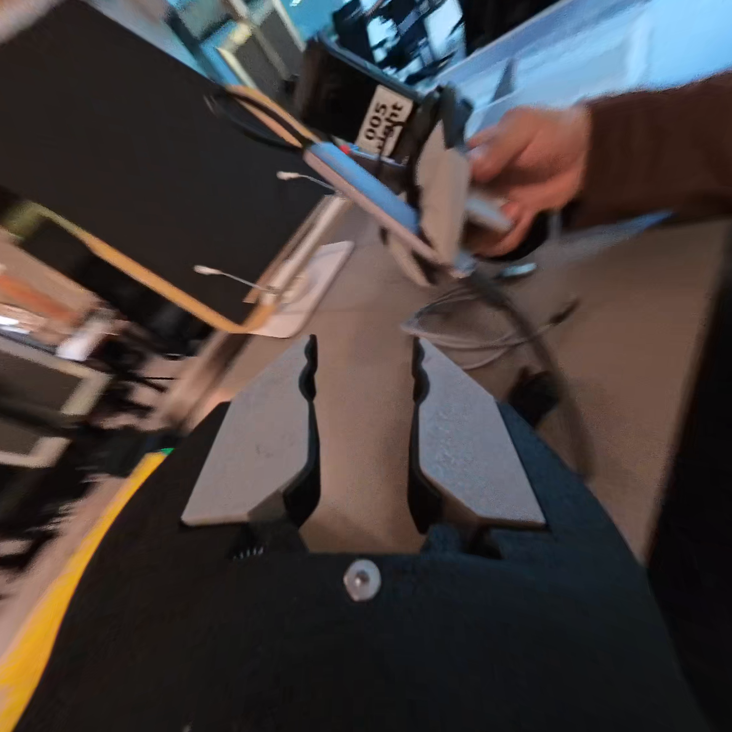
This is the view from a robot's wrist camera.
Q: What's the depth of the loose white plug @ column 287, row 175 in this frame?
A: 45.1 centimeters.
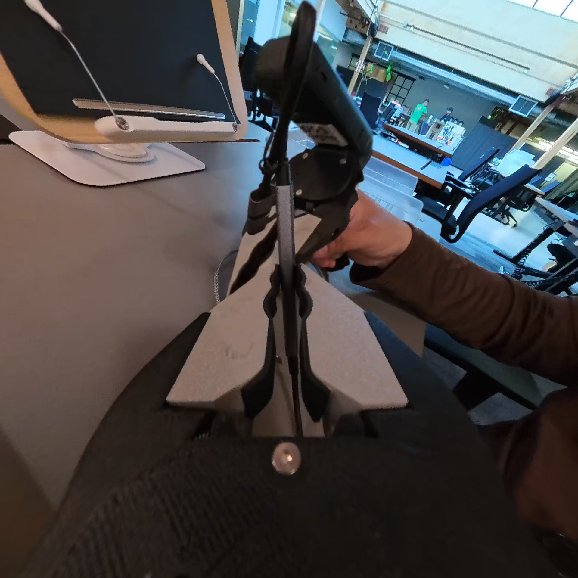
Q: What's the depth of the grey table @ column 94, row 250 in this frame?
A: 24.1 centimeters.
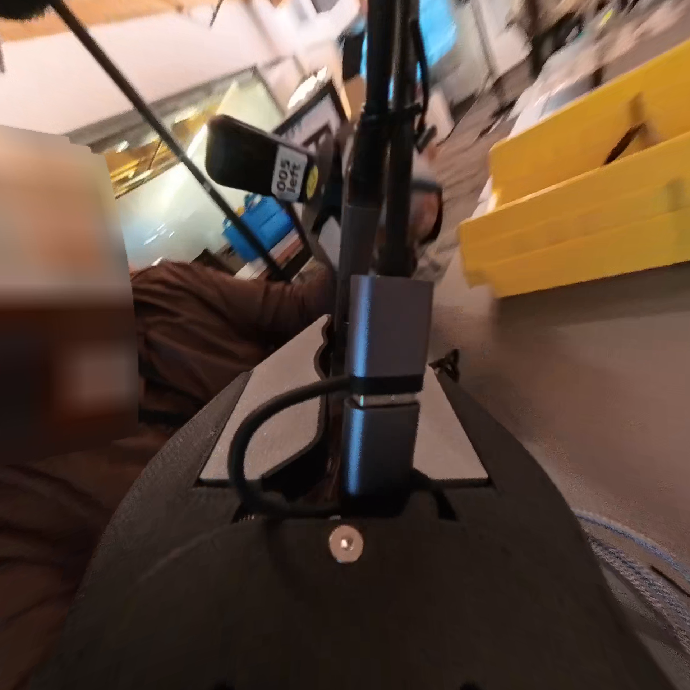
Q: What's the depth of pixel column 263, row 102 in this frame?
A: 415.2 centimeters.
